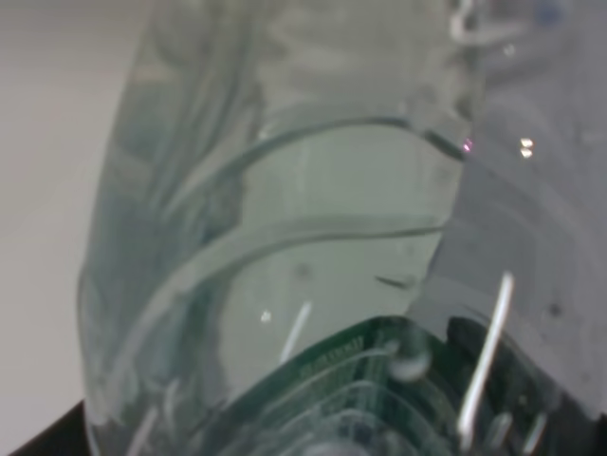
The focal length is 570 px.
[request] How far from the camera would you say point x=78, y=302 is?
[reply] The depth is 22.5 centimetres.
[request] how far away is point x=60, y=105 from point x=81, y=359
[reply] Close to 12.3 centimetres.
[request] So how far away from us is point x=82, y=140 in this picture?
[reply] 18.1 centimetres, roughly.
